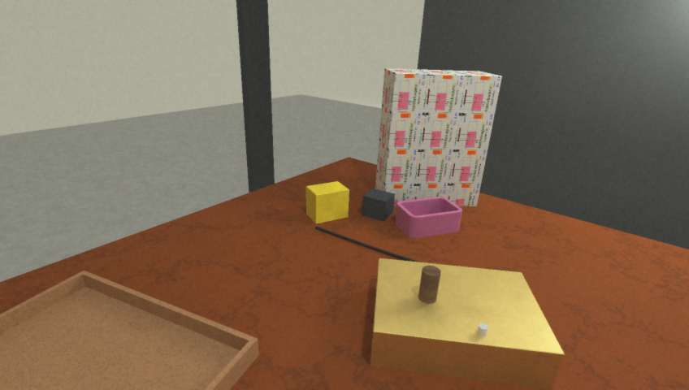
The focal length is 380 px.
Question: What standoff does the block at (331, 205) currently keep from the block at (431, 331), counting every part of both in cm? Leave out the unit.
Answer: 16.3

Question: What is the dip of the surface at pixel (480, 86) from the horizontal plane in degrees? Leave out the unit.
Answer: 90

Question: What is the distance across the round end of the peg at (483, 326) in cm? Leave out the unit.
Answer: 0.7

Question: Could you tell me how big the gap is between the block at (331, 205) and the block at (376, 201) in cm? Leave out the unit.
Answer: 2.3

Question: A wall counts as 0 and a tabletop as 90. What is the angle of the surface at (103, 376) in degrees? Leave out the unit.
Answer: 90

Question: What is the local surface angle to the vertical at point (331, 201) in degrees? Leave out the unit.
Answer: 0

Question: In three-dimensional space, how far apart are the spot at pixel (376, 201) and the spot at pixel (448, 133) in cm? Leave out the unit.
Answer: 15.0

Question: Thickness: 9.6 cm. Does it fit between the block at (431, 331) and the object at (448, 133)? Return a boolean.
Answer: true

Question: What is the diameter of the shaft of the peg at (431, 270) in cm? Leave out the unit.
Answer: 1.6

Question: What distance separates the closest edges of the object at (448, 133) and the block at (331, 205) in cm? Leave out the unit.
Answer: 6.9

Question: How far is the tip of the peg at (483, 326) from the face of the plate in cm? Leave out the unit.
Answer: 0.7

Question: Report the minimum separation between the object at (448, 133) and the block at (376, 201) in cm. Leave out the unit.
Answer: 0.9

